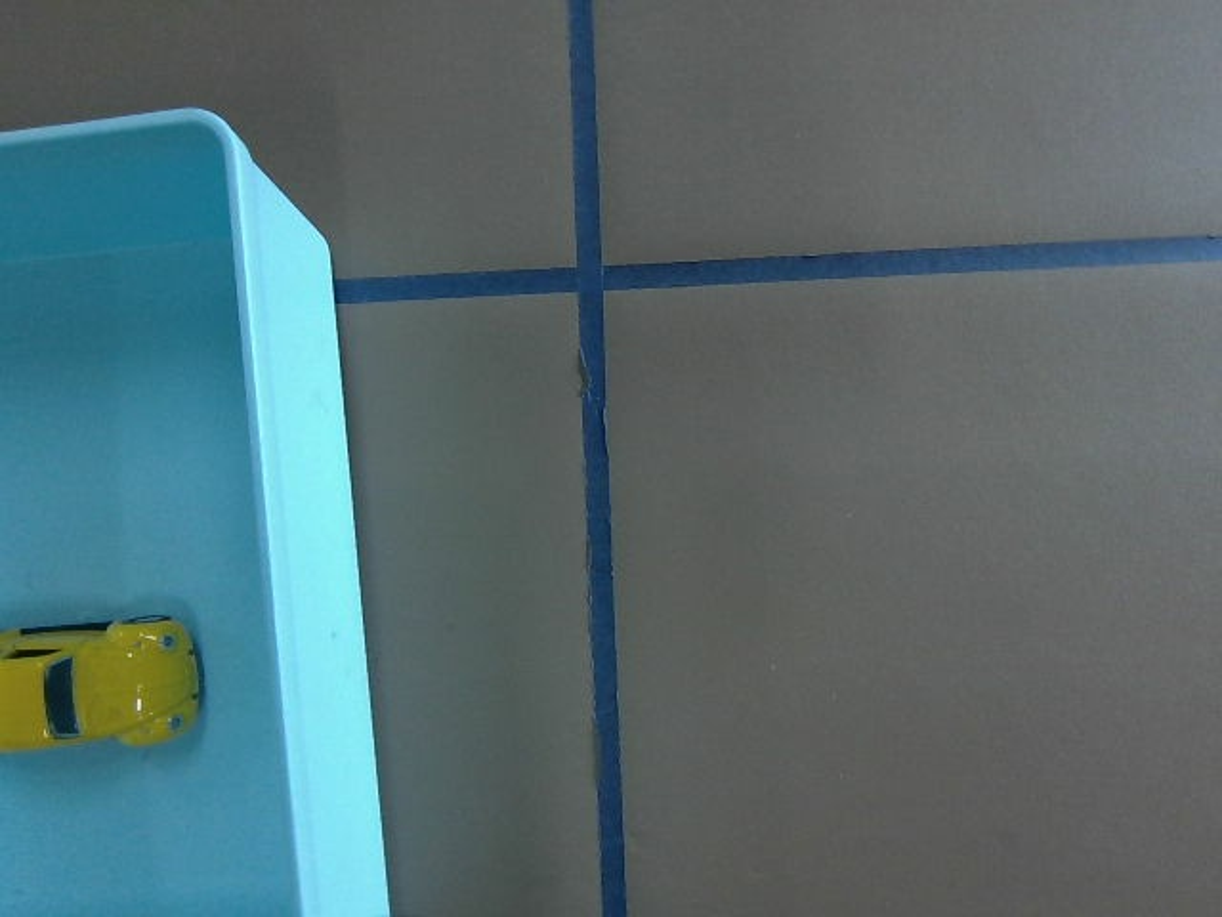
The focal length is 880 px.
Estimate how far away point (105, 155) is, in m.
0.275
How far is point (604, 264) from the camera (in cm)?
36.0
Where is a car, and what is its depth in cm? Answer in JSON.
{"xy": [100, 679], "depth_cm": 33.5}
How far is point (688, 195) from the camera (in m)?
0.359
